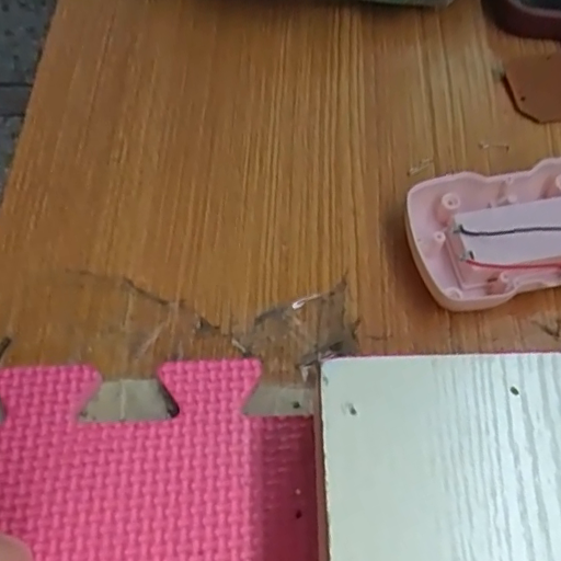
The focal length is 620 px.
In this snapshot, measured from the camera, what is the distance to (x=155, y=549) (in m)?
0.186

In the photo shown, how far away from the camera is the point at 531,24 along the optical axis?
0.302 meters

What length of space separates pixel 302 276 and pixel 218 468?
0.081 metres

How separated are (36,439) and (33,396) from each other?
1.5cm

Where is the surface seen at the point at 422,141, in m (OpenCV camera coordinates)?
(0.062, -0.060, 0.272)

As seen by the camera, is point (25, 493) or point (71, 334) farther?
point (71, 334)

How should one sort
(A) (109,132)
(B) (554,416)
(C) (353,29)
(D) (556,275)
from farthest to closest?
(C) (353,29) → (A) (109,132) → (D) (556,275) → (B) (554,416)

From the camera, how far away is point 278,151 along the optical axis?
0.272 meters

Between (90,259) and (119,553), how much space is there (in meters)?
0.111

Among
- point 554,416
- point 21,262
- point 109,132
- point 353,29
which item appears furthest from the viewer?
point 353,29

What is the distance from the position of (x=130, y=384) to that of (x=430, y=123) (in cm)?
17.0

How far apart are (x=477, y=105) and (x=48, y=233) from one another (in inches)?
7.61

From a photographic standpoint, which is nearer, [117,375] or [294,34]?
[117,375]

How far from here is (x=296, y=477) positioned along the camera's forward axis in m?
0.194

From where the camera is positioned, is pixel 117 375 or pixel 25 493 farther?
pixel 117 375

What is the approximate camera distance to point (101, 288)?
239mm

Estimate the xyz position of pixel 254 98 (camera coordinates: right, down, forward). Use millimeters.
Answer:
(-11, -82, 286)

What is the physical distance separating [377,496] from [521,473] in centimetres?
3.8

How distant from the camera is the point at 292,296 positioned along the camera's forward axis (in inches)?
9.36

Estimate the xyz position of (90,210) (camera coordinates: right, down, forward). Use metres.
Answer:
(-0.076, -0.028, 0.256)

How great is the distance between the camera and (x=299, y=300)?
0.775ft

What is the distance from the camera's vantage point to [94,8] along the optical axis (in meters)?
0.314

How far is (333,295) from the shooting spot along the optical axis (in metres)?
0.236
